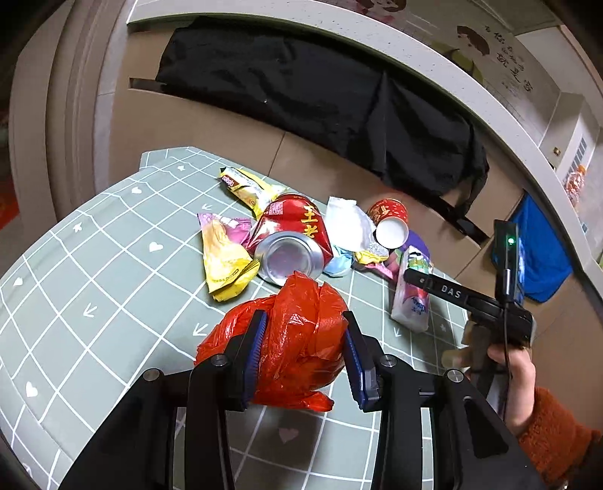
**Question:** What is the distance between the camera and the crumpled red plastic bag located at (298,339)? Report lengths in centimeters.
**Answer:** 9.5 centimeters

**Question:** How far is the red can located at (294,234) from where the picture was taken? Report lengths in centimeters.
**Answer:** 21.3 centimeters

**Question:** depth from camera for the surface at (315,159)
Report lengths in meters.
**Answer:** 0.368 meters

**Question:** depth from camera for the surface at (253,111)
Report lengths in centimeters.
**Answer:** 33.1 centimeters

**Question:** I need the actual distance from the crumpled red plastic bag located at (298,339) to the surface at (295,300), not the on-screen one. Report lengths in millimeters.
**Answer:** 20 millimeters

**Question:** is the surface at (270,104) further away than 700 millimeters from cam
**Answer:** no

